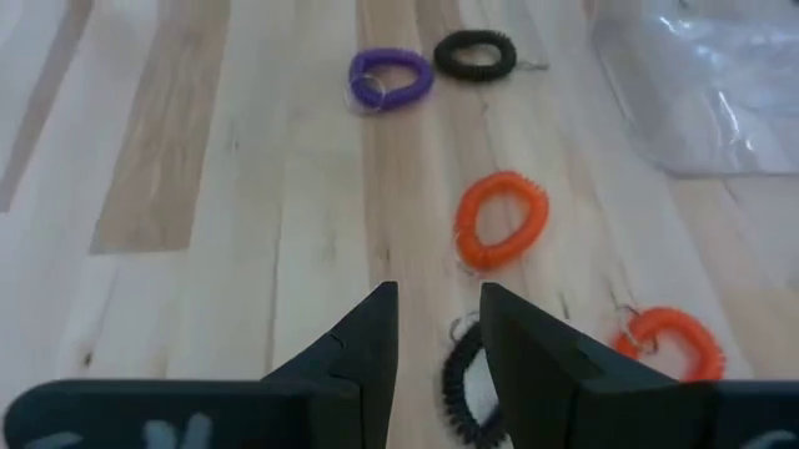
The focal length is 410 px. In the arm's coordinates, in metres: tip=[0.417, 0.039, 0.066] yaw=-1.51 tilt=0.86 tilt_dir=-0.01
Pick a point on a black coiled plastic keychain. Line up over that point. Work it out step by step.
Black coiled plastic keychain: at (465, 381)
Going straight down, the gripper lands at: (411, 355)
Error right in the picture ≈ 0.023 m
Error up in the picture ≈ -0.010 m
Picture right, in the arm's axes = (cos(yaw), sin(yaw)) = (cos(-1.51), sin(-1.51)) = (0.061, -0.998)
Picture up, in the arm's axes = (-sin(yaw), cos(yaw)) = (0.998, 0.061)
Move = error right × picture right + error up × picture up = 0.023 × (0.061, -0.998) + (-0.010) × (0.998, 0.061) = (-0.009, -0.024) m
New position = tip + move = (0.417, 0.039) + (-0.009, -0.024) = (0.408, 0.015) m
Length of the move = √((-0.009)² + (-0.024)²) = 0.026 m
Already lined up (within 0.02 m)? 0.026 ≥ 0.02, so no
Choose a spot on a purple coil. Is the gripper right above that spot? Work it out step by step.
Purple coil: at (390, 77)
Going straight down, the gripper lands at: (411, 355)
Error right in the picture ≈ -0.013 m
Error up in the picture ≈ 0.172 m
Picture right, in the arm's axes = (cos(yaw), sin(yaw)) = (cos(-1.51), sin(-1.51)) = (0.061, -0.998)
Picture up, in the arm's axes = (-sin(yaw), cos(yaw)) = (0.998, 0.061)
Move = error right × picture right + error up × picture up = -0.013 × (0.061, -0.998) + 0.172 × (0.998, 0.061) = (0.171, 0.023) m
New position = tip + move = (0.417, 0.039) + (0.171, 0.023) = (0.588, 0.062) m
Length of the move = √(0.171² + 0.023²) = 0.173 m
Lined up (within 0.02 m)? 0.173 ≥ 0.02, so no
